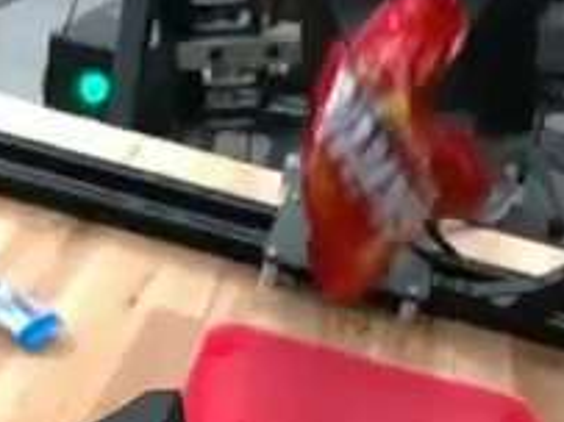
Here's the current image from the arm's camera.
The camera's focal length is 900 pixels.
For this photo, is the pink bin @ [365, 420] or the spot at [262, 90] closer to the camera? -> The spot at [262, 90]
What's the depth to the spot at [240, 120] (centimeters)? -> Approx. 33.0 cm
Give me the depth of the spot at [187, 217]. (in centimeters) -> Approx. 70.5 cm
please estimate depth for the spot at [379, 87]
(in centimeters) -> Approx. 22.7 cm
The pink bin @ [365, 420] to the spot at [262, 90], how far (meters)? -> Approx. 0.239 m
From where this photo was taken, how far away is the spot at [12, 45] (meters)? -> Approx. 3.577 m
